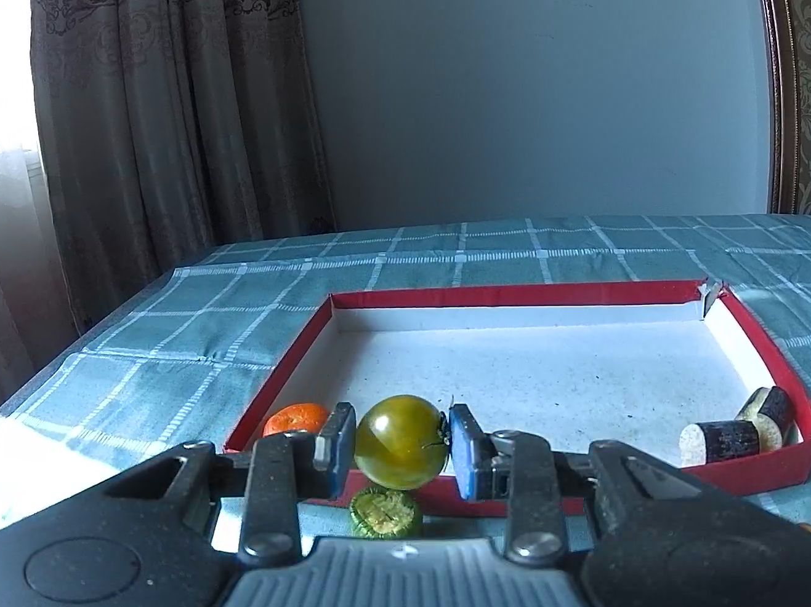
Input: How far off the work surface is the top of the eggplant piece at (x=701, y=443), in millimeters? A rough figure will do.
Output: Its top is 34 mm up.
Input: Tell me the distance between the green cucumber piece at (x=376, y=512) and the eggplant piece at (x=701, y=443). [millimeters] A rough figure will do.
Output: About 153 mm apart.
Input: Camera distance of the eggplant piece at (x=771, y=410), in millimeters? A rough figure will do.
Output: I'd say 175 mm.
